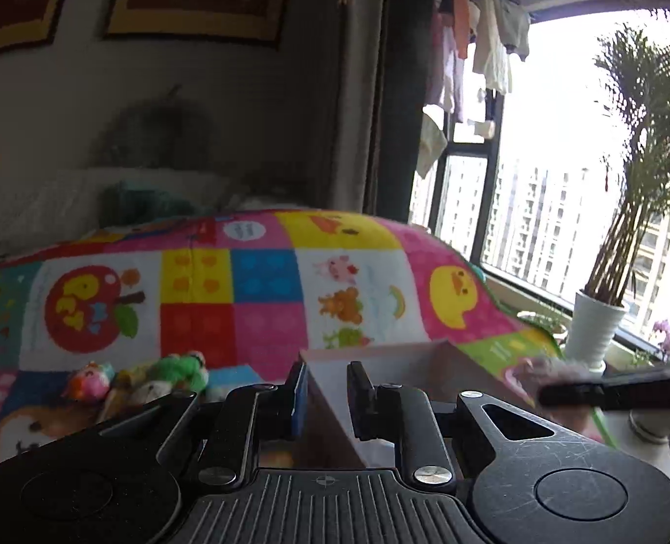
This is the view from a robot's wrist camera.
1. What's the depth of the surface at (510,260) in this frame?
Approx. 253.0 cm
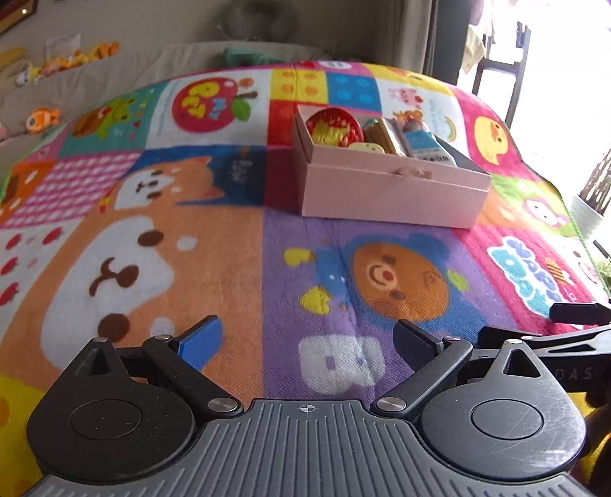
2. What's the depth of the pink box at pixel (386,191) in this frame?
Approx. 24.8 cm
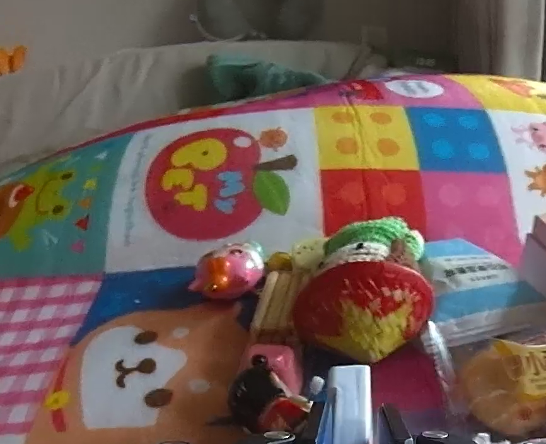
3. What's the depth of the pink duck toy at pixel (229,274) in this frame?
Approx. 32.0 cm
